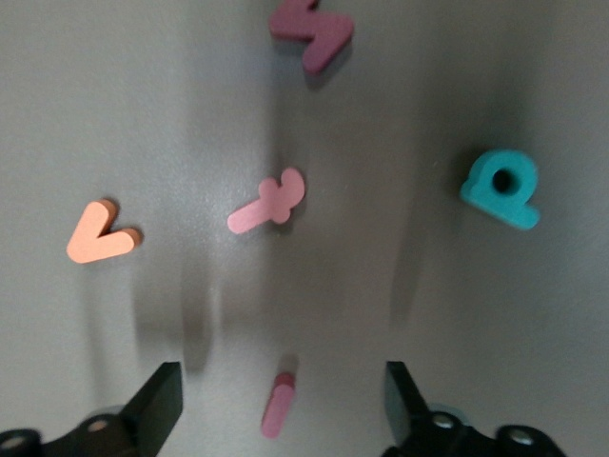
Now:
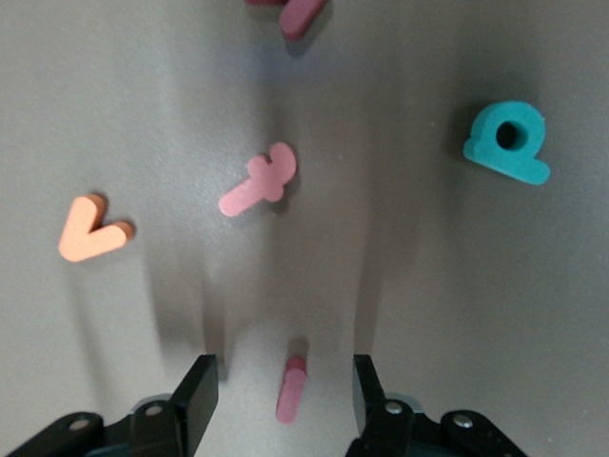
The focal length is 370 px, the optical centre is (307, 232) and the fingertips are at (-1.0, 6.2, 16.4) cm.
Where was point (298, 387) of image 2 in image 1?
[285, 403]
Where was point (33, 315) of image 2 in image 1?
[31, 312]
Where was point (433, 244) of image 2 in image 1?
[428, 275]
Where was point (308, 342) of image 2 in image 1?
[299, 359]
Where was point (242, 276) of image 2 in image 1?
[241, 291]
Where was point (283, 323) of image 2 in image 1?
[276, 339]
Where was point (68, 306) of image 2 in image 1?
[67, 305]
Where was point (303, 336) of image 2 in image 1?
[294, 353]
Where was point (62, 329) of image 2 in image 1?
[58, 328]
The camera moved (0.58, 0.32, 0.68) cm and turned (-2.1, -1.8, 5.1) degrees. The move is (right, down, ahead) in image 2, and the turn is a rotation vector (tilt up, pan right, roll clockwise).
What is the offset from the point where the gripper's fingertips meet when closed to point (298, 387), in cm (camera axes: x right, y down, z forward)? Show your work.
Match in image 1: (285, 403)
Lens distortion: small
Corrected for the turn = (285, 403) rotated by (2.1, 1.8, -5.1) degrees = (311, 387)
Parallax in x = 311 − 298 = 13 px
Pixels from centre = 311 − 307 = 4 px
Depth = (focal length × move right − pixels from centre × move ahead) / parallax = (370 × 0.58 − 4 × 0.68) / 13 = (214.6 − 2.72) / 13 = 211.88 / 13 = 16.3 cm
Right of the camera = (x − centre x) × depth / focal length = (298 − 307) × 16.3 / 370 = -0.4 cm
Down from the camera = (y − centre y) × depth / focal length = (387 − 232) × 16.3 / 370 = 6.8 cm
From the fingertips = (right, down, depth) − fingertips = (-0.4, 6.8, 16.3) − (-1.0, 6.2, 16.4) = (0.6, 0.6, -0.1) cm
Between the fingers? yes
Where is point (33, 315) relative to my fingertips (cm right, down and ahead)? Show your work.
Match in image 1: (31, 312)
Lens distortion: small
Corrected for the turn = (31, 312) rotated by (2.1, 1.8, -5.1) degrees = (58, 319)
Parallax in x = 58 − 33 = 25 px
Pixels from centre = 58 − 307 = -249 px
Depth = (focal length × move right − pixels from centre × move ahead) / parallax = (370 × 0.58 − (-249) × 0.68) / 25 = (214.6 − (-169.32)) / 25 = 383.92 / 25 = 15.4 cm
Right of the camera = (x − centre x) × depth / focal length = (33 − 307) × 15.4 / 370 = -11.4 cm
Down from the camera = (y − centre y) × depth / focal length = (315 − 232) × 15.4 / 370 = 3.5 cm
From the fingertips = (right, down, depth) − fingertips = (-11.4, 3.5, 15.4) − (-1.0, 6.2, 16.4) = (-10.4, -2.7, -1.0) cm
Between the fingers? no
